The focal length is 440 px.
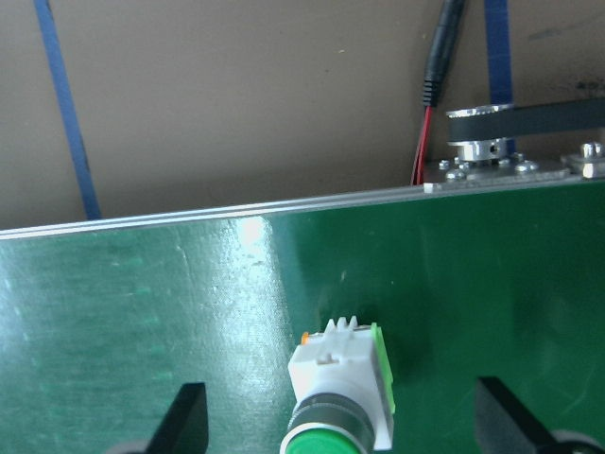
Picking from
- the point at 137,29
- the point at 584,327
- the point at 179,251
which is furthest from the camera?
the point at 137,29

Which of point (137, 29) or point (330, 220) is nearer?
point (330, 220)

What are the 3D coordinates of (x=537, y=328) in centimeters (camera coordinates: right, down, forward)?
(8.7, 3.9, 16.4)

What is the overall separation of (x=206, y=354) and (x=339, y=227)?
8.8 cm

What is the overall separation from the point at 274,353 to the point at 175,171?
127mm

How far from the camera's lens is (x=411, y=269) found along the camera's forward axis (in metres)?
0.169

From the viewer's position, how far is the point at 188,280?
0.194 meters

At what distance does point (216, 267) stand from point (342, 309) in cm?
5.7

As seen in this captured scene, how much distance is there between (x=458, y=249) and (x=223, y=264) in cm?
9.6

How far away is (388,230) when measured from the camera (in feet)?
0.550

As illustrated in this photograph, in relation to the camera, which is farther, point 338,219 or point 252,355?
point 252,355

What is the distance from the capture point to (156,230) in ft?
0.627

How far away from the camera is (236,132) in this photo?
24.5 centimetres

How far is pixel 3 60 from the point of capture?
0.267 m

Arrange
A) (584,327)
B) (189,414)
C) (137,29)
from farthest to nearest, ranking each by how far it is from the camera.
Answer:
(137,29)
(584,327)
(189,414)

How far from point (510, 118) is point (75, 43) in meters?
0.239

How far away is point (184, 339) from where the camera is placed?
20.2cm

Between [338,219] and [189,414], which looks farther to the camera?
[338,219]

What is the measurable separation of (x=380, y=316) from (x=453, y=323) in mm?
28

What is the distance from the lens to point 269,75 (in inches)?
9.17

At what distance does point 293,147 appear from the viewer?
23.9 centimetres

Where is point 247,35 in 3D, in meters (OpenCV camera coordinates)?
(-0.031, -0.101, 0.231)

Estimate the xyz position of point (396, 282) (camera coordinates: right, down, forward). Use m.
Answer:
(0.035, 0.022, 0.172)
